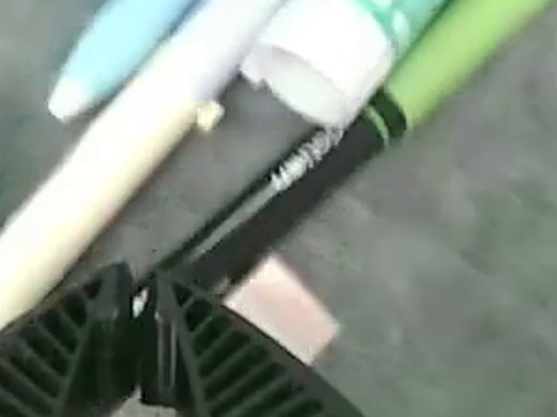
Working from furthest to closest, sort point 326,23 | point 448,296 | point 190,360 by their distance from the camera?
point 448,296
point 326,23
point 190,360

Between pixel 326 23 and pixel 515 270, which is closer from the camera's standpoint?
pixel 326 23

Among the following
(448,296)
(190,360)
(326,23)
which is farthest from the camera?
(448,296)

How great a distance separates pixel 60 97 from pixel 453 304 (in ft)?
0.249

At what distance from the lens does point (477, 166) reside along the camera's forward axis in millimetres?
154

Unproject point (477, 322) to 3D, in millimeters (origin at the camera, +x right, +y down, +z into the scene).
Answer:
(34, 20, 151)

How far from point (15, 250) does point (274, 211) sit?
42 millimetres

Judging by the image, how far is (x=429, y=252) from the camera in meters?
0.150

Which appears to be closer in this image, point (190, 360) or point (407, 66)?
point (190, 360)

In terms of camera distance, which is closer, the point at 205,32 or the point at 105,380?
the point at 105,380

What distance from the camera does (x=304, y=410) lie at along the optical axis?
4.00 inches

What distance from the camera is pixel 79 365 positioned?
0.107 meters

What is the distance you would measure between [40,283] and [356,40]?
6.2 cm

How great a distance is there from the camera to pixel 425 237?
0.493ft

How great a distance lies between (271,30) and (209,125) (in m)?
0.019

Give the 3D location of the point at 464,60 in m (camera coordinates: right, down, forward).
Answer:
(0.032, -0.026, 0.147)

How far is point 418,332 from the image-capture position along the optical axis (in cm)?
14.8

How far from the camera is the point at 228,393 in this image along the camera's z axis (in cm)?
10.2

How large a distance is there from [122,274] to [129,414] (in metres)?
0.021

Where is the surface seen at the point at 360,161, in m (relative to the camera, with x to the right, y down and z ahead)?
(0.014, -0.008, 0.142)

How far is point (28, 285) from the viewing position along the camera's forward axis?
12.6 centimetres

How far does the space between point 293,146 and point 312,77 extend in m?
0.014

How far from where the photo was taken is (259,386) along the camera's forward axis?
0.106 metres
